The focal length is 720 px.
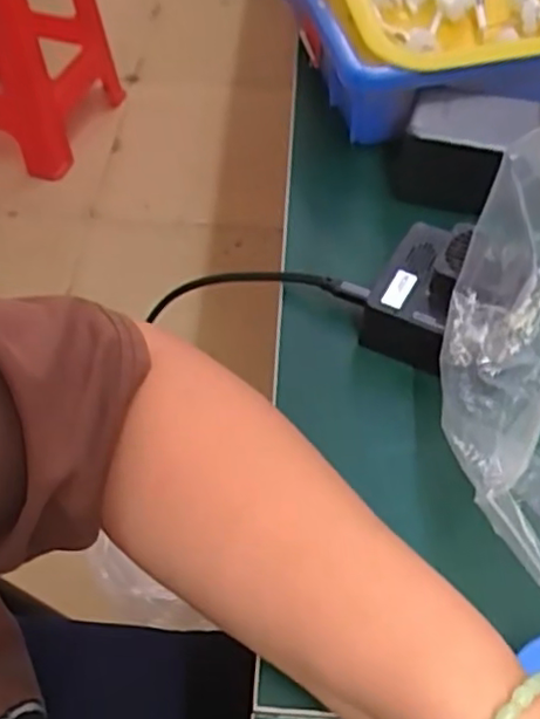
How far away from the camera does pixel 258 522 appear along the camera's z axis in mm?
259

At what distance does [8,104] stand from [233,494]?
4.983ft

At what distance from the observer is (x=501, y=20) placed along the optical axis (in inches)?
19.76

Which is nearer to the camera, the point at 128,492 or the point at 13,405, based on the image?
the point at 13,405

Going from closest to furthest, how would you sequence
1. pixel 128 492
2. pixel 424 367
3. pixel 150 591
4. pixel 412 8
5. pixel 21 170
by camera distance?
pixel 128 492 → pixel 424 367 → pixel 412 8 → pixel 150 591 → pixel 21 170

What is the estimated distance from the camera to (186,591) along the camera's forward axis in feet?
0.918

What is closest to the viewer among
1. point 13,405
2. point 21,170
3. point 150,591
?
point 13,405

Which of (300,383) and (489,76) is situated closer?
(300,383)

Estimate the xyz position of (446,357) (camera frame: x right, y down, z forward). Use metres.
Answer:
(0.086, -0.001, 0.355)

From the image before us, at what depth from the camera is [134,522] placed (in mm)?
283

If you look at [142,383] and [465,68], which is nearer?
[142,383]

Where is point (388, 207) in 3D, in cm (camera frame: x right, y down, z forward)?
(7.6, -9.7, 47.6)

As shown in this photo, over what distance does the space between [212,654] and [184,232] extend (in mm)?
1018

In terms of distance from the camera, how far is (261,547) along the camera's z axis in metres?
0.254

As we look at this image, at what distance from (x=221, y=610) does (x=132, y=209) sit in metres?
1.325

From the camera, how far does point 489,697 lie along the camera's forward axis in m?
0.210

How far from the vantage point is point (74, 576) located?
0.627 m

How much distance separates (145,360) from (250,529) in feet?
0.288

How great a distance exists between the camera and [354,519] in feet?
0.870

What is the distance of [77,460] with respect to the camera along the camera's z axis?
0.267 metres

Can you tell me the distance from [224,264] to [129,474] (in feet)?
4.043

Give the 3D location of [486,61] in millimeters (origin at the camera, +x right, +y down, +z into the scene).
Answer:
(132, -181, 457)

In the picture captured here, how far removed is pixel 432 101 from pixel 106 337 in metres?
0.267
